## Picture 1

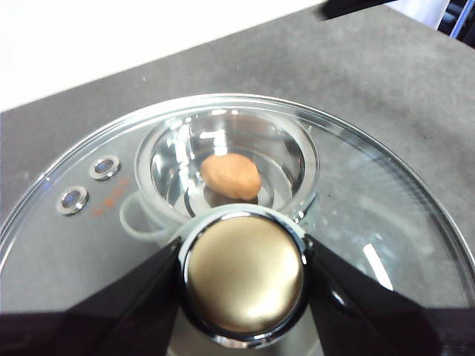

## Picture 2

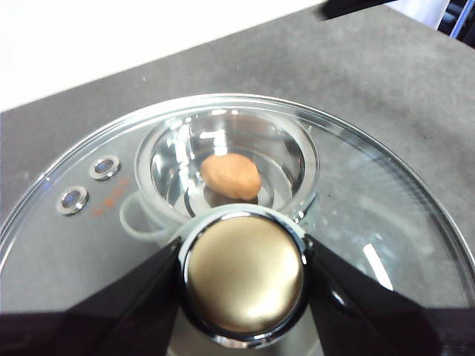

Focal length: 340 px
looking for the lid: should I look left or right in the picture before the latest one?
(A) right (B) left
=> A
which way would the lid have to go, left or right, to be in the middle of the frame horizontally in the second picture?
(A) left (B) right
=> A
